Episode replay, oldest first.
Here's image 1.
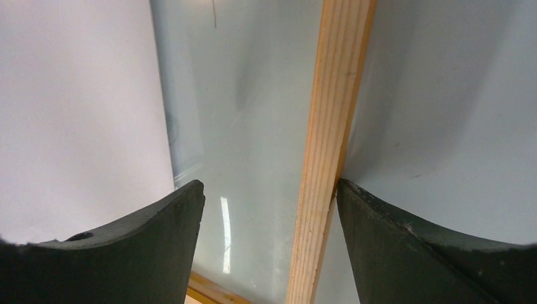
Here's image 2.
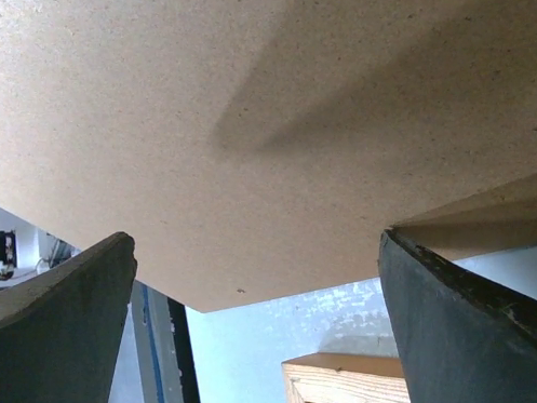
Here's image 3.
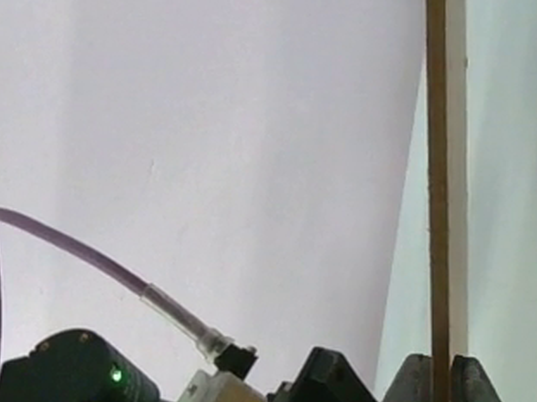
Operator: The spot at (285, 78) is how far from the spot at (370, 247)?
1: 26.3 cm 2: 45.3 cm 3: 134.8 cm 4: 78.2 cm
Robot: 1
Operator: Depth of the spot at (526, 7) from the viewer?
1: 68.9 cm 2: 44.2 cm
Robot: 1
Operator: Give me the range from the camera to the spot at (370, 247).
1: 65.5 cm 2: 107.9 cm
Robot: 2
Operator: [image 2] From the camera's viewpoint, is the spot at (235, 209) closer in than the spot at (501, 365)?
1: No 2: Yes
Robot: 1
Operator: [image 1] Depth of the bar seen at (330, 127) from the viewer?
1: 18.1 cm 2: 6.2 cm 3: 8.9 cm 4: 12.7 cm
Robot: 4
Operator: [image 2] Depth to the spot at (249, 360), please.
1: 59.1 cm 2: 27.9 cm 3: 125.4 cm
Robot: 2
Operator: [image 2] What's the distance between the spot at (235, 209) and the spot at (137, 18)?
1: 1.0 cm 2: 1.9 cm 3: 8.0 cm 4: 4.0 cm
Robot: 3
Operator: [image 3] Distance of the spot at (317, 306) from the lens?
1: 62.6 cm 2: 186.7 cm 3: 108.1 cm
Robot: 3
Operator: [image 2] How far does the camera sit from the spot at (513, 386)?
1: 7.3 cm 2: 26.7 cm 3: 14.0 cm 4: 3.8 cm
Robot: 1
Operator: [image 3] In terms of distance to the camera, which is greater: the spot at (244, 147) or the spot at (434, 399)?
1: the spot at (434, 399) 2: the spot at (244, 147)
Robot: 2
